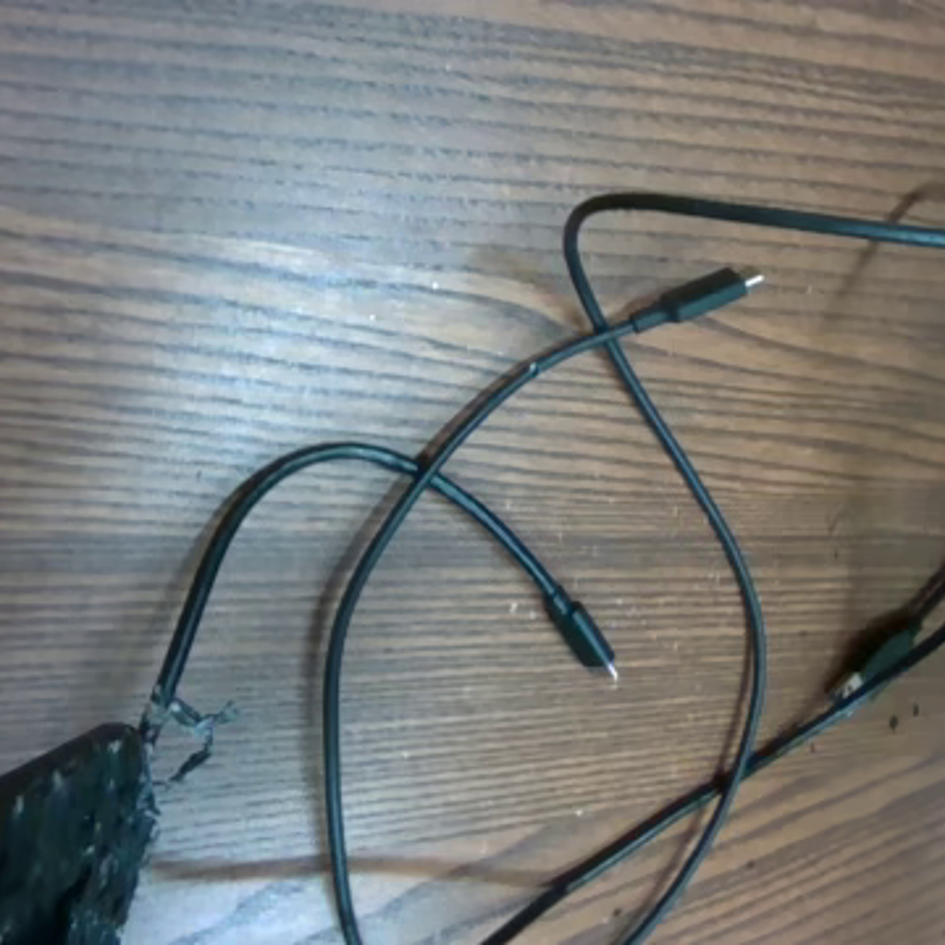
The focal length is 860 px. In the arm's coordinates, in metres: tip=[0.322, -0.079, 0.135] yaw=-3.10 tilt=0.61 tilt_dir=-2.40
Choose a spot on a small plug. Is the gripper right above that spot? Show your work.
Small plug: pixel (576, 626)
Where the gripper would land: (309, 561)
Error right in the picture ~ 0.077 m
Error up in the picture ~ -0.024 m
Picture right, in the arm's axes = (cos(yaw), sin(yaw)) = (cos(-3.10), sin(-3.10)) = (-0.999, -0.042)
Picture up, in the arm's axes = (-sin(yaw), cos(yaw)) = (0.042, -0.999)
Move = error right * picture right + error up * picture up = 0.077 * (-0.999, -0.042) + (-0.024) * (0.042, -0.999) = (-0.078, 0.021) m
New position = tip + move = (0.322, -0.079) + (-0.078, 0.021) = (0.244, -0.058) m
Distance to move = sqrt((-0.078)**2 + 0.021**2) = 0.081 m
Lined up (within 0.02 m)? 0.081 >= 0.02, so no
